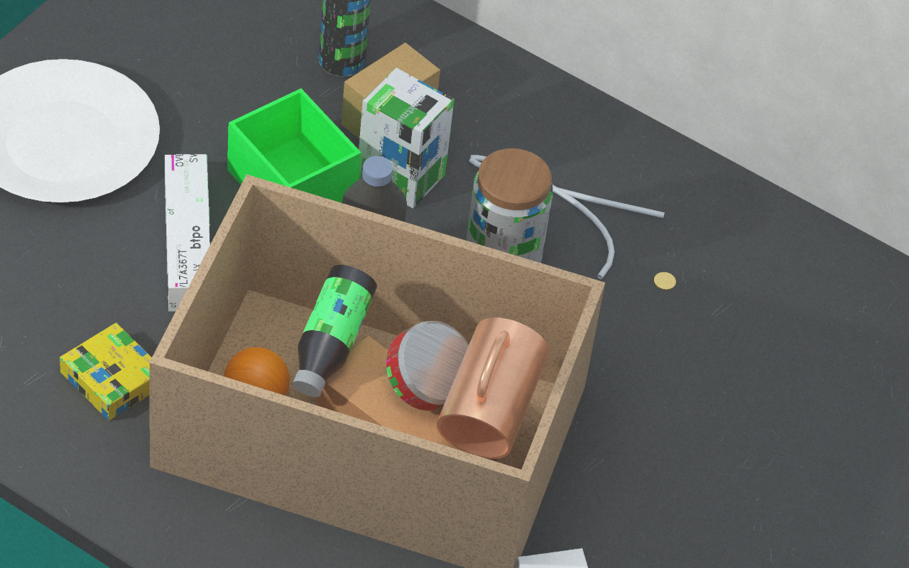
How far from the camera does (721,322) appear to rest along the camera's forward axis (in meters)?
2.92

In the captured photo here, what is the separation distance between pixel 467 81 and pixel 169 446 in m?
0.64

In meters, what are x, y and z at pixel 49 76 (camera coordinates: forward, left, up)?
(3.046, 0.451, 0.231)

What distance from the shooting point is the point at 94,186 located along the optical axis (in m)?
2.95

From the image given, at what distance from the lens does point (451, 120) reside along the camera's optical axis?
2.95 meters

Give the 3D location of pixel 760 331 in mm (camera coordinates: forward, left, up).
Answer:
(2916, -326, -51)

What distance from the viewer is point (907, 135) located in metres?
2.89

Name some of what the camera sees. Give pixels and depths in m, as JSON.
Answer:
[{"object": "mug", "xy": [493, 388], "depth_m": 2.621}, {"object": "box", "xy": [109, 370], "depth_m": 2.777}]

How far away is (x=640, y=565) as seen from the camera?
2712 millimetres

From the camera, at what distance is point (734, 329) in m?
2.92

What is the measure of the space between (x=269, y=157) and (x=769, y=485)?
0.67 meters

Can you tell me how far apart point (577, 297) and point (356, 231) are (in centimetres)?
23.4

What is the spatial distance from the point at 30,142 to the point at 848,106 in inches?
34.95

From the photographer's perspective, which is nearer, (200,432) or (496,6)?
(200,432)

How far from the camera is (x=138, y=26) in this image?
123.20 inches

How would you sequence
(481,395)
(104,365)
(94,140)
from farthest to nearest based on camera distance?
(94,140)
(104,365)
(481,395)

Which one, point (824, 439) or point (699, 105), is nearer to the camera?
point (824, 439)

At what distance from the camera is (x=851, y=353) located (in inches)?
114.48
